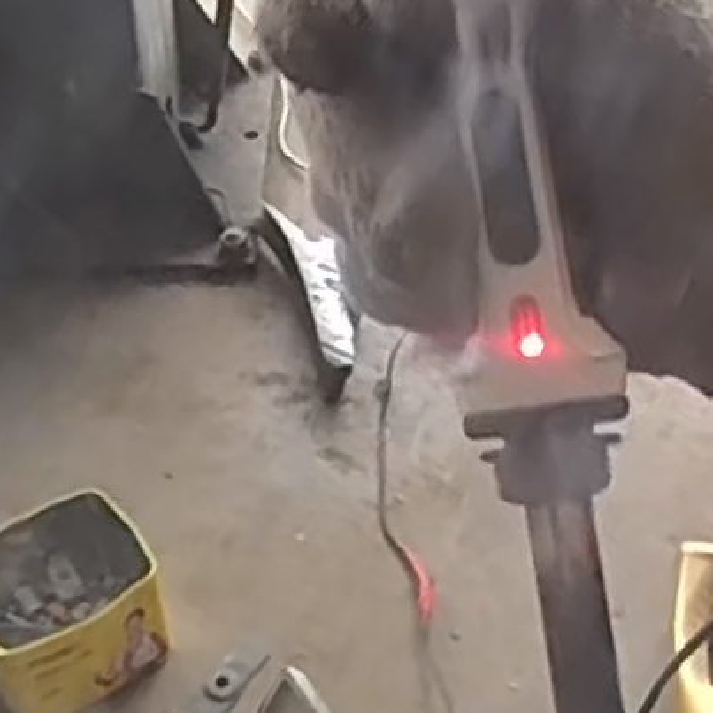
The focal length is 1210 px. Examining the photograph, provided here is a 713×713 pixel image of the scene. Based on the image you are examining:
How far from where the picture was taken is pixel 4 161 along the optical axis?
130.1 centimetres

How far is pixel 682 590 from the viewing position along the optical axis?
923 mm

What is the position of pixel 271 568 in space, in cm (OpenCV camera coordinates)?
(-7.1, 17.6, 102.4)

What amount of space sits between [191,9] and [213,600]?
0.829 meters

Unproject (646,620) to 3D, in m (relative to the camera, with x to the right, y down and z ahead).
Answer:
(0.232, 0.209, 0.975)

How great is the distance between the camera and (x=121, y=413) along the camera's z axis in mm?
1185

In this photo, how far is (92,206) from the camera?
133.9cm

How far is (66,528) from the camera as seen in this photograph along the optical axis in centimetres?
99.0

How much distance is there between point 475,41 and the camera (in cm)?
20.1

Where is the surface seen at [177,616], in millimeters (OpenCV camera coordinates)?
(-143, 208, 988)

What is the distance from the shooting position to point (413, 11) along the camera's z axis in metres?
0.199

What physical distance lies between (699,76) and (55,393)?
3.527 ft

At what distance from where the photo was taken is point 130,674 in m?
0.922

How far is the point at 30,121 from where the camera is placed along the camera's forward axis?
130.8 centimetres

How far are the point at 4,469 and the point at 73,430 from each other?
2.96 inches
